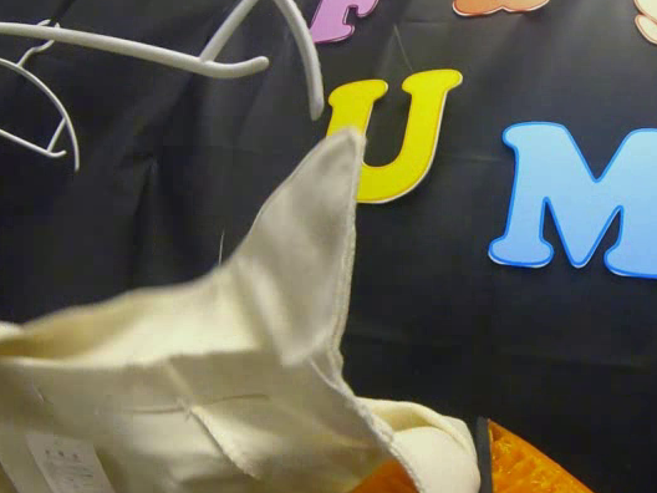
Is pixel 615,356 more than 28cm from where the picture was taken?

Yep.

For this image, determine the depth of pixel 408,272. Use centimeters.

Roughly 68.4cm.

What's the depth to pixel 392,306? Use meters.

Roughly 0.691m.

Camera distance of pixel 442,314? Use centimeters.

Roughly 64.5cm.

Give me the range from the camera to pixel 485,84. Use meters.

Roughly 0.663m.

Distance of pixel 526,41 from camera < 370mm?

Nope.

